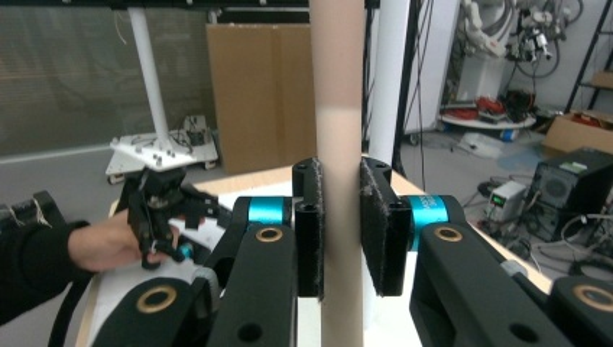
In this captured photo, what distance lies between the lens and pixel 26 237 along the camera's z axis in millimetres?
381

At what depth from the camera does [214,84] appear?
1816 mm

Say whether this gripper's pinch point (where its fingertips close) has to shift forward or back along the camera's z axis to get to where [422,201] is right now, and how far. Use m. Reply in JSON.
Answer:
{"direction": "back", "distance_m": 0.029}

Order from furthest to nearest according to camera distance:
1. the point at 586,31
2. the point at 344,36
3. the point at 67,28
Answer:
the point at 586,31 → the point at 67,28 → the point at 344,36

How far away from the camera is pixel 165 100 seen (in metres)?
2.39

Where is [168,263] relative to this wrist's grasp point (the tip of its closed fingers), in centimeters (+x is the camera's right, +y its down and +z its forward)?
(-20.4, 11.9, 33.3)

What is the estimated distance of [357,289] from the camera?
10.8 cm

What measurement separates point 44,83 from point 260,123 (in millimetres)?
1517

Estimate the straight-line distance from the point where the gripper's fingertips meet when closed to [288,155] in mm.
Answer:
2054

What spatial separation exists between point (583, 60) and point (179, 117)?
3244 mm

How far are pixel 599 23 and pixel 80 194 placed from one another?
380.3 cm

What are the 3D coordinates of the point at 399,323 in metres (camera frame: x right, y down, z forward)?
(0.103, 0.163, 0.342)

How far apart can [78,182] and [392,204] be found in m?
2.38

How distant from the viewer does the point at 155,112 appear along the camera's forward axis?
81.62 inches

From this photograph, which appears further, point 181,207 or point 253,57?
point 253,57

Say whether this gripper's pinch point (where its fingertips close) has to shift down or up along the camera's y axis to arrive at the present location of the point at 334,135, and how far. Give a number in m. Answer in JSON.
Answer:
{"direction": "up", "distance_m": 0.020}

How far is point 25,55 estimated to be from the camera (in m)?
2.01

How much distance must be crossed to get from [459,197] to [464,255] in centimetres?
195.0

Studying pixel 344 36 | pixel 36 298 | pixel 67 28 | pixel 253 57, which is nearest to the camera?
pixel 344 36

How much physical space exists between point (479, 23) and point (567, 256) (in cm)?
180.4

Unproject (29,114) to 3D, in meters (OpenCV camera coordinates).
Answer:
(-1.903, -0.410, 2.146)

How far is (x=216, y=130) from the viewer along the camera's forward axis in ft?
8.38

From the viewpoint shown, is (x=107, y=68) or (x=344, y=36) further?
(x=107, y=68)

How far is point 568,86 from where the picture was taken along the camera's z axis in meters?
2.60

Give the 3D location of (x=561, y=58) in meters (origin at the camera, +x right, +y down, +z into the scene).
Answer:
(2.142, -0.969, 2.602)

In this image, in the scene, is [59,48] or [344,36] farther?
[59,48]

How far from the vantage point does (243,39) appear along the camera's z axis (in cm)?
175.7
